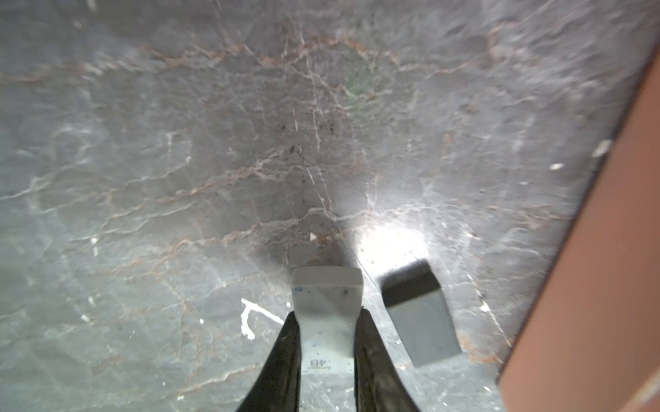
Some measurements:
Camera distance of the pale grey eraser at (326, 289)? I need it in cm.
Approx. 7.7 cm
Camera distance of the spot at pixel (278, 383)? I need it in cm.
Approx. 6.1 cm
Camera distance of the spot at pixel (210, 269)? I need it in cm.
Approx. 9.7 cm
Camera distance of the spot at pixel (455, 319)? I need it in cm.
Approx. 11.2 cm
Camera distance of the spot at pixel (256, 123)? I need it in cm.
Approx. 7.4 cm
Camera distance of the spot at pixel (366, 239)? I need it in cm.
Approx. 9.3 cm
